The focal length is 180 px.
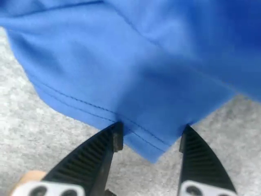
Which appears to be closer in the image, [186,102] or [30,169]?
[186,102]

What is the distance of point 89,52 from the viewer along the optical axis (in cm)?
9.9

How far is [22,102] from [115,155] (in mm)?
75

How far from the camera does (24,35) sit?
97mm

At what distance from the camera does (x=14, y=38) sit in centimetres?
10.0

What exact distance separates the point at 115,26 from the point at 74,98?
1.96 inches

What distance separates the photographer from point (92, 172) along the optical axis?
0.087m

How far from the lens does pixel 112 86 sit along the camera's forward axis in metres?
0.108

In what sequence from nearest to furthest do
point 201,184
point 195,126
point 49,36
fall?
point 201,184, point 49,36, point 195,126

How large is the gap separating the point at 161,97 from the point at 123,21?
4.7cm

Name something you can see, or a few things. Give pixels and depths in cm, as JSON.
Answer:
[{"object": "blue shirt", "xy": [135, 61], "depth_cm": 10.0}]

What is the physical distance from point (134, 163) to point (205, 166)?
68mm

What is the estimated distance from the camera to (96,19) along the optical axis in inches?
3.57

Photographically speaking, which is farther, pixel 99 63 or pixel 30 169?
pixel 30 169

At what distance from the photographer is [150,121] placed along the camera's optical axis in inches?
4.65

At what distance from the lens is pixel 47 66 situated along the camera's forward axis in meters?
0.102

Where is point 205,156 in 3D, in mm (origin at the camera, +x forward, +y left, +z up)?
(94, -36, -30)

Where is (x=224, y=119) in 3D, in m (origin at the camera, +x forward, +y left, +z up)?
(0.117, -0.057, -0.013)
